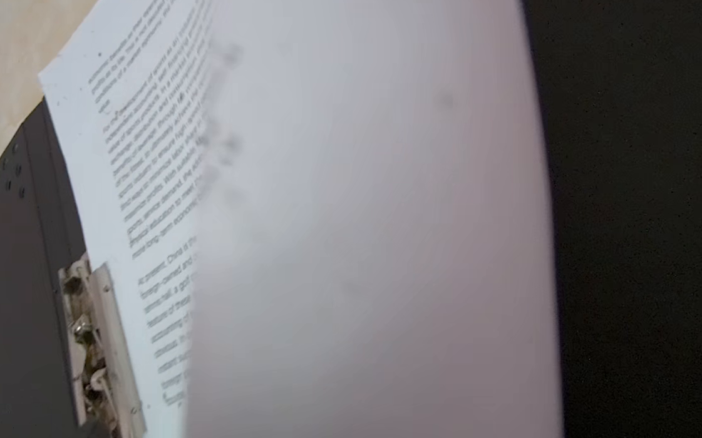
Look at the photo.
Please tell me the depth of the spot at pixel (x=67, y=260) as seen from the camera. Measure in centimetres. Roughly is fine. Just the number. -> 19
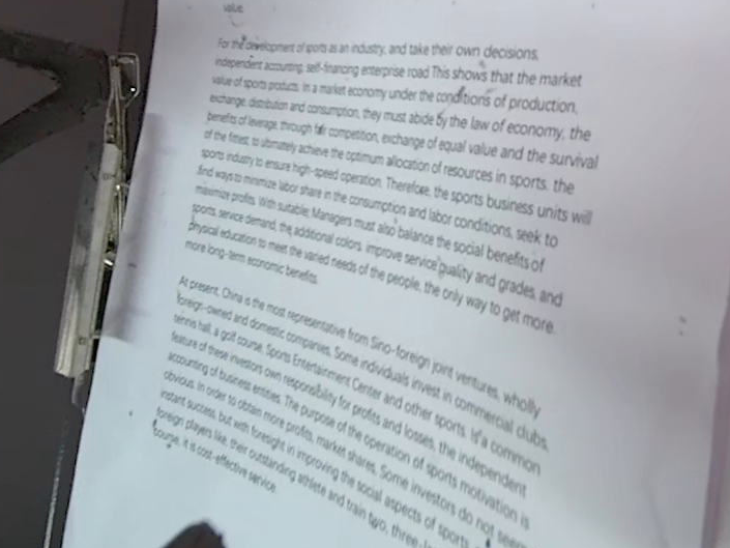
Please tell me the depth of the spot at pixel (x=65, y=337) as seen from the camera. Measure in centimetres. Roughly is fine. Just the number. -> 29
